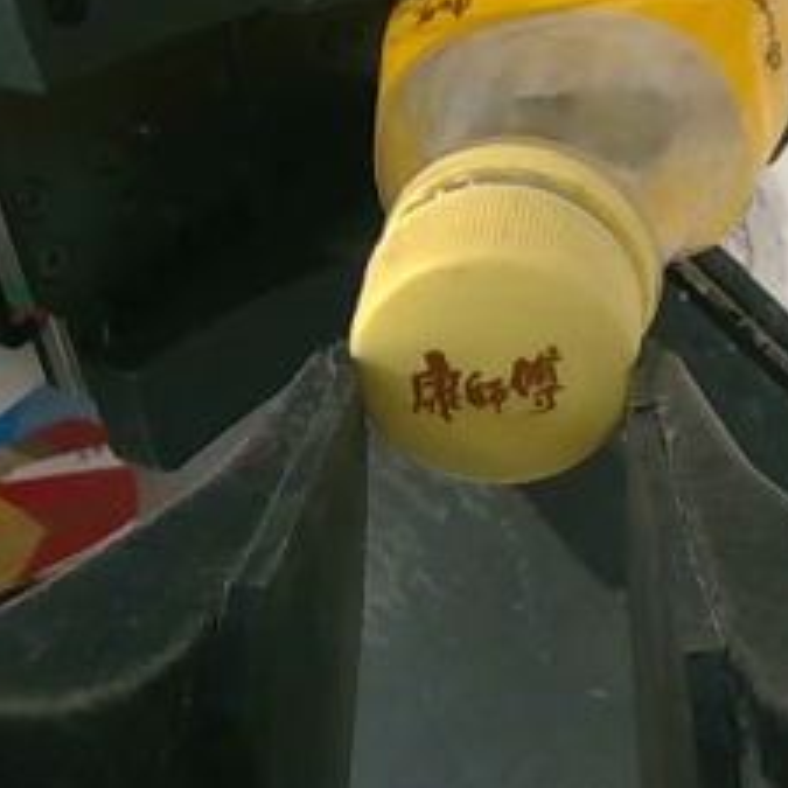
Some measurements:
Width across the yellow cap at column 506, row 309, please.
Roughly 2.8 centimetres.
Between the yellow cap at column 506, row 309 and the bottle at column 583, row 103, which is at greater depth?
The bottle.
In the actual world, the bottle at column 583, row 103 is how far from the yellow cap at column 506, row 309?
Roughly 5.4 centimetres.
